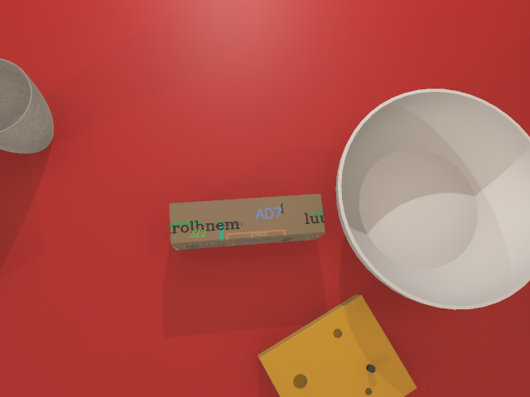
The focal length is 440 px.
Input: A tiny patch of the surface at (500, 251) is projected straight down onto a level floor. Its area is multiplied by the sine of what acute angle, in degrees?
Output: 36°
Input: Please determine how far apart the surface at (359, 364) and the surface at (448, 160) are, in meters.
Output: 0.195 meters
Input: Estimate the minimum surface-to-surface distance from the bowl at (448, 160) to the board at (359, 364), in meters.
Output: 0.022 meters
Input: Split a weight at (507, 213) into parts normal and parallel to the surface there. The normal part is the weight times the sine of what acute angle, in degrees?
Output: 37°
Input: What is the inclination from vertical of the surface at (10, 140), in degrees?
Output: 2°
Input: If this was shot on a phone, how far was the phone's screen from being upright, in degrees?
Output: 76°
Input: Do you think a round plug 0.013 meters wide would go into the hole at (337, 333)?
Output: no
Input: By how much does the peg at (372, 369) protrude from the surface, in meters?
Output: 0.006 meters
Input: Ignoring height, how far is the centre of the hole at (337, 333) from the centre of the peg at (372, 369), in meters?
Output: 0.035 meters
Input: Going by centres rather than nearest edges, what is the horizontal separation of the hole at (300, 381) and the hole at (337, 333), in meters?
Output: 0.046 meters
